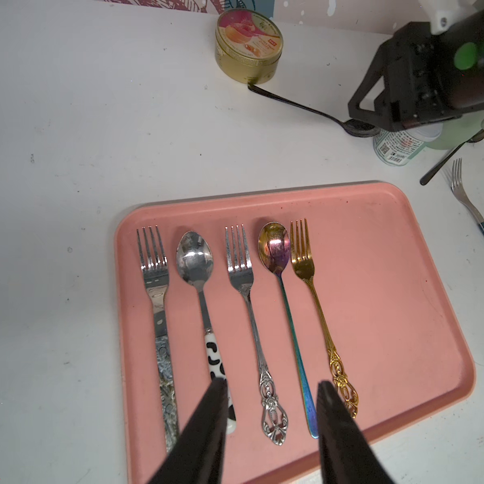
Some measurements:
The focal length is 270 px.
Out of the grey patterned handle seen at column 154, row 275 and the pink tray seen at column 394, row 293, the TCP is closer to the grey patterned handle.
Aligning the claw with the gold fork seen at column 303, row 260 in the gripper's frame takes 4 cm right and 8 cm down.
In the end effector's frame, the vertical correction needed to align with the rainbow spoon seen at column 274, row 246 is 6 cm down.
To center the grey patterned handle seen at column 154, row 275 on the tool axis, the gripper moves 12 cm left and 7 cm down.
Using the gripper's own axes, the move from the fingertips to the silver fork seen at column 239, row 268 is 4 cm left, 8 cm down and 20 cm forward.
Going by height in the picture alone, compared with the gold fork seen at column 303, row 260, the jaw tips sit lower.
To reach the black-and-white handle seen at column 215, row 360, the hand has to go left.
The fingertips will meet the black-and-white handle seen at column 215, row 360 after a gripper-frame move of 6 cm left, 13 cm down and 12 cm forward.
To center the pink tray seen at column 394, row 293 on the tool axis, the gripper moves 15 cm right and 13 cm down.
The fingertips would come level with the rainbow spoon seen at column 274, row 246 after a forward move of 20 cm.
